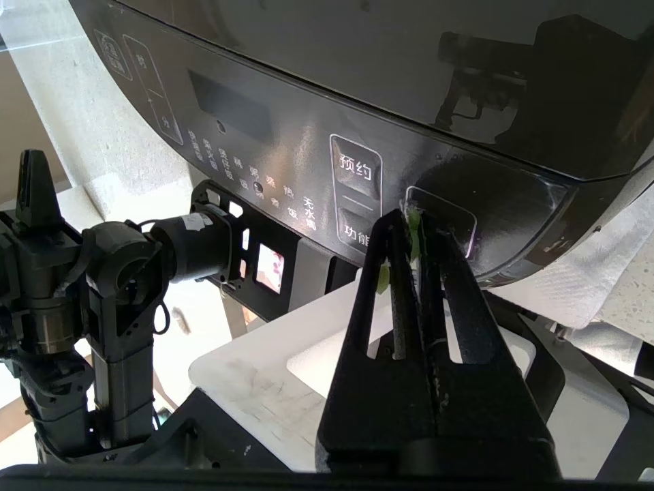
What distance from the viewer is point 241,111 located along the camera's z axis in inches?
6.46

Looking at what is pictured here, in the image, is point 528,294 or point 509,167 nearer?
point 509,167

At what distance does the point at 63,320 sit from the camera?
0.483 meters

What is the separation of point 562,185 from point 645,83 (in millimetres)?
26

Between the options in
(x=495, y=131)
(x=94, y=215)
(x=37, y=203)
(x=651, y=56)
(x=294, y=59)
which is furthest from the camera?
(x=94, y=215)

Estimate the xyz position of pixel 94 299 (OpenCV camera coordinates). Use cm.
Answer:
(-24.8, 5.8, 49.8)

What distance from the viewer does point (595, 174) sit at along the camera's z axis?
0.291 ft

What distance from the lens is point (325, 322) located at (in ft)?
1.120

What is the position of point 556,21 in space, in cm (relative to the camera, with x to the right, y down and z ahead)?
(4.2, -4.1, 7.6)

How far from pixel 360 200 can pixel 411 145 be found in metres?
0.033

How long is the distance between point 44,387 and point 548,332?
0.508 m

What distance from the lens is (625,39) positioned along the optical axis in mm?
71

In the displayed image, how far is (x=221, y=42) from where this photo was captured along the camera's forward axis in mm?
150

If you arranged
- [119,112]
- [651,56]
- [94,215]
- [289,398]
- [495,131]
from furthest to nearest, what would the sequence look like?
[94,215]
[119,112]
[289,398]
[495,131]
[651,56]

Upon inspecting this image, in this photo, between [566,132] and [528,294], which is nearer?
[566,132]

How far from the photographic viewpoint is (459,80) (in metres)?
0.096

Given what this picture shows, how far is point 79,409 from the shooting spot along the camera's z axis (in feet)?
1.725

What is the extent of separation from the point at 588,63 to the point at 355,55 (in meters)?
0.057

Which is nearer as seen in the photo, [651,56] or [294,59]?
[651,56]

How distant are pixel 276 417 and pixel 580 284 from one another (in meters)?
0.229

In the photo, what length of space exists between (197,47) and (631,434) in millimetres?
373

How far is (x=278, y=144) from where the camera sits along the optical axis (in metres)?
0.160

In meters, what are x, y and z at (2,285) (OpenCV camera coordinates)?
(-0.310, 0.038, 0.452)
